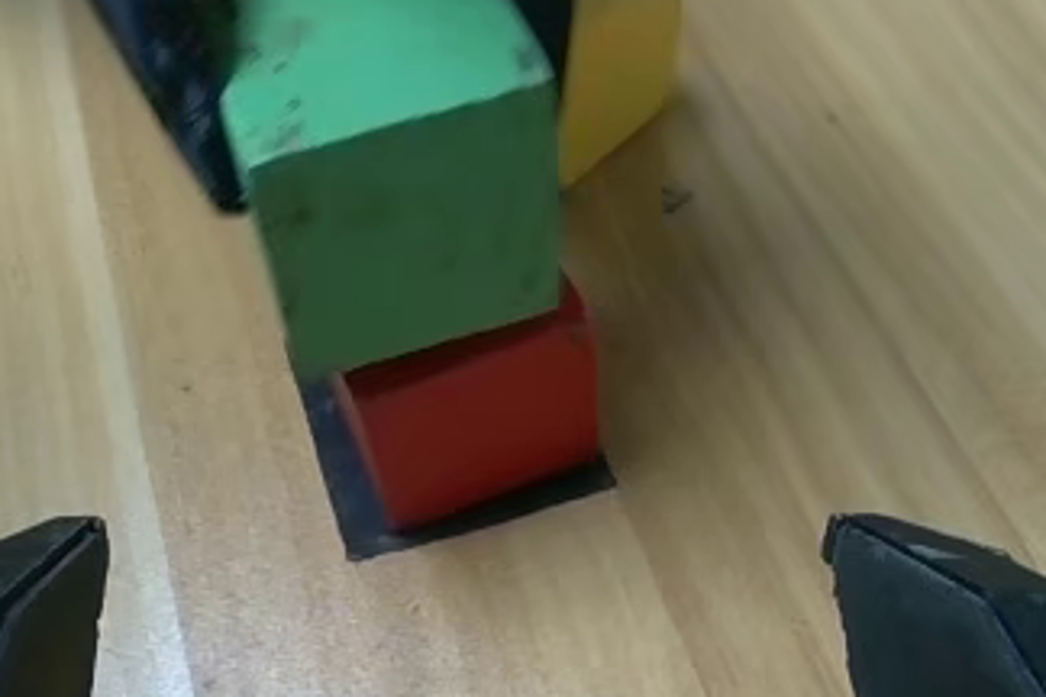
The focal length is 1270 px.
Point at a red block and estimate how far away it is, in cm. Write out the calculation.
Pixel: (469, 417)
Endpoints: (362, 457), (595, 362)
Apparent size = sqrt((595 - 362)**2 + (457 - 362)**2) = 252 px
Real size ~ 4.1 cm
Depth = focal length * real size / apparent size = 1270 * 4.1 / 252 = 20.7 cm
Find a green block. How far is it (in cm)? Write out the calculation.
Pixel: (392, 111)
Endpoints: (250, 187), (558, 101)
Apparent size = sqrt((558 - 250)**2 + (187 - 101)**2) = 320 px
Real size ~ 4.0 cm
Depth = focal length * real size / apparent size = 1270 * 4.0 / 320 = 15.9 cm
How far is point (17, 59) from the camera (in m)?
0.312
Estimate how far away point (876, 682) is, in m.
0.113
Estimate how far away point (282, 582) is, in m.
0.223
